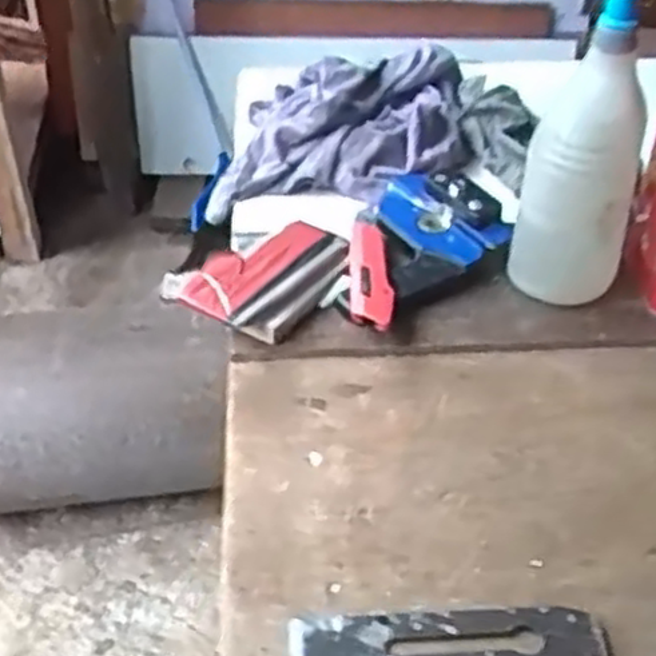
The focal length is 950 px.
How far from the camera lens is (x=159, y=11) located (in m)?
2.581

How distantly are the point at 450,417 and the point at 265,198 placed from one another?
31.7 cm

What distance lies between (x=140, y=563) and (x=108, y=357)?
356 mm

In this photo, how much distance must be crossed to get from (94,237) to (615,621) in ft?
7.653

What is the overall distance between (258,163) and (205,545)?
2.881ft

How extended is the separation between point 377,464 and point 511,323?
17.7 centimetres

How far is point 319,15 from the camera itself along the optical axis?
7.968 ft

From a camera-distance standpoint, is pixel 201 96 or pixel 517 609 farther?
pixel 201 96

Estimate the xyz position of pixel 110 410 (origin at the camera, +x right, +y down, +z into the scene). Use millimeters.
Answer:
(-352, 134, 1523)

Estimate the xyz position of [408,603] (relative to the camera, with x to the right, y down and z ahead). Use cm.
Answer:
(4.8, 16.4, 56.1)

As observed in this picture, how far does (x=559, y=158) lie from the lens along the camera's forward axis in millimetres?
696

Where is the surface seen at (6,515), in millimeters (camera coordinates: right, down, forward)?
(-558, 324, 1629)

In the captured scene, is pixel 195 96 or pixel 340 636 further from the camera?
pixel 195 96

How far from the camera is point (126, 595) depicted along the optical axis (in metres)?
1.520

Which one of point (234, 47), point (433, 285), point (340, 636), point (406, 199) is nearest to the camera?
point (340, 636)

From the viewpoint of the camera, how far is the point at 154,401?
1507mm

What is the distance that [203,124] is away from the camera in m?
2.511

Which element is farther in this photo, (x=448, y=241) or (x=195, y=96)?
(x=195, y=96)

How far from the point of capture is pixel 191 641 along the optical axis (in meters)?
1.443

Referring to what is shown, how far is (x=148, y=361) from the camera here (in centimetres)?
150.6

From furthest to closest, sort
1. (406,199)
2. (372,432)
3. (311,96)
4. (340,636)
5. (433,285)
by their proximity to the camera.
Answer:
(311,96)
(406,199)
(433,285)
(372,432)
(340,636)

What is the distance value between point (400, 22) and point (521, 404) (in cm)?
187.4

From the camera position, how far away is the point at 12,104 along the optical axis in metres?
2.596
